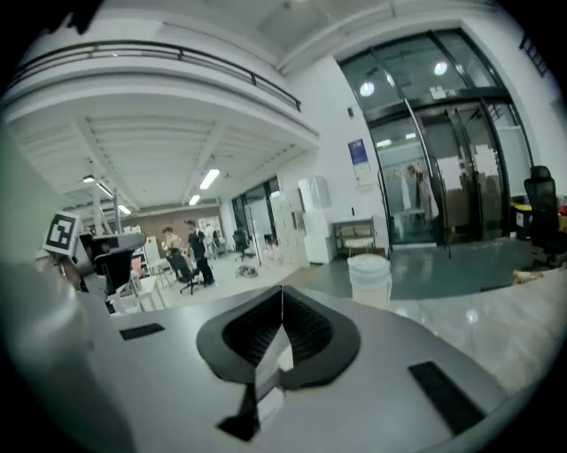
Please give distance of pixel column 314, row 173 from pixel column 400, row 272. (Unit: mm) ~2317 mm
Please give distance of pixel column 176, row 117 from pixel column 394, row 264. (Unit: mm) ~3644 mm
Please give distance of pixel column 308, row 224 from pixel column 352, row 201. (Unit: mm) ~918 mm
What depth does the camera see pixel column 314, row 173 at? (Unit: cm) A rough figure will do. ~271 cm
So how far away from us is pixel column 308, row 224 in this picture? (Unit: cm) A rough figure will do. ~251 cm
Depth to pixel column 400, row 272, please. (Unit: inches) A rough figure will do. ~55 in
